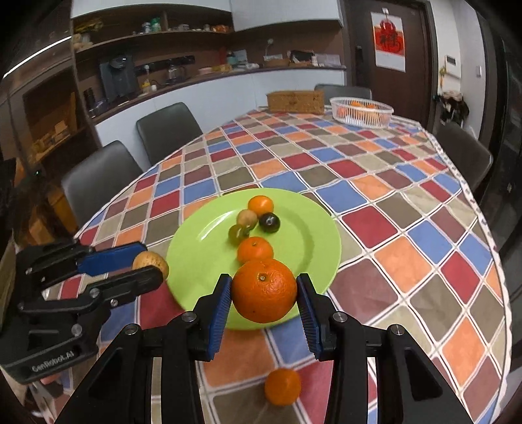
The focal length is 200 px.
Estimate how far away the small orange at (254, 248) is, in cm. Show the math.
Physical span ≈ 3.7 cm
Endpoints: (237, 252), (270, 245)
Span in the image = √((270 − 237)² + (252 − 245)²) = 34 px
Distance = focal length × physical span ÷ span in the image = 200 × 3.7 ÷ 34 = 21.8 cm
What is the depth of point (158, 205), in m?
0.368
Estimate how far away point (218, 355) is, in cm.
16.1
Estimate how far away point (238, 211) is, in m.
0.301
